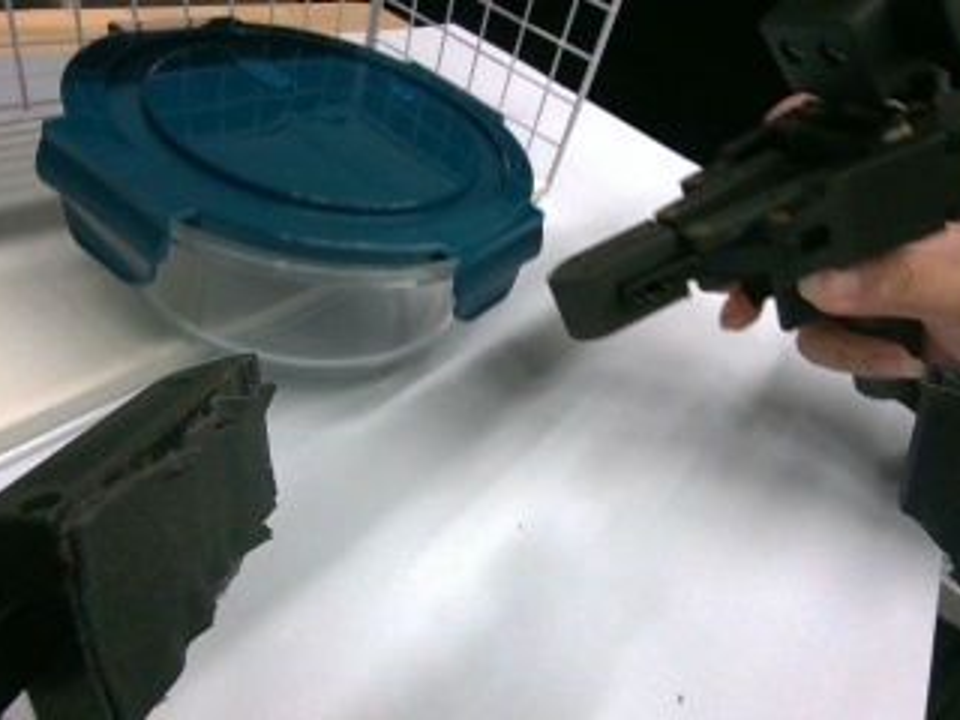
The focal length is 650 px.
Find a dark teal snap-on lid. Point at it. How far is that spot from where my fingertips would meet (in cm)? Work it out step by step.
Where the fingertips would meet: at (580, 403), depth ~ 11.4 cm
Dark teal snap-on lid: at (289, 127), depth ~ 21.6 cm
Forward = object depth - fingertip depth = 21.6 - 11.4 = 10.2 cm
Right of the fingertips ~ -8.8 cm
Down from the fingertips ~ -8.5 cm
Total distance = sqrt(forward**2 + right**2 + down**2) = sqrt(10.2**2 + (-8.8)**2 + (-8.5)**2) = 15.9 cm
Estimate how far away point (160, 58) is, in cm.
21.3
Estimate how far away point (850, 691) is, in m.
0.221
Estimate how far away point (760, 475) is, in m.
0.288
